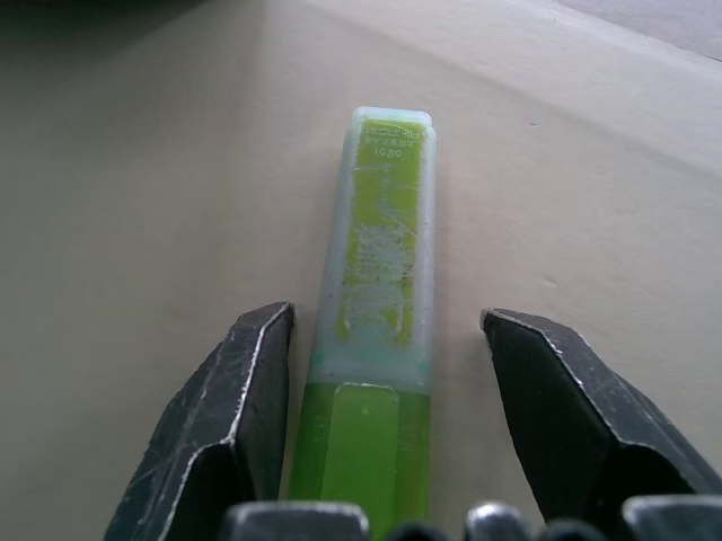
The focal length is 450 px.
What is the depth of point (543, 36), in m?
0.173
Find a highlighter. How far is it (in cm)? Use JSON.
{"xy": [375, 317], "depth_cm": 9.2}
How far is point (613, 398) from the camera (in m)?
0.063
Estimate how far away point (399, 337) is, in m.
0.090
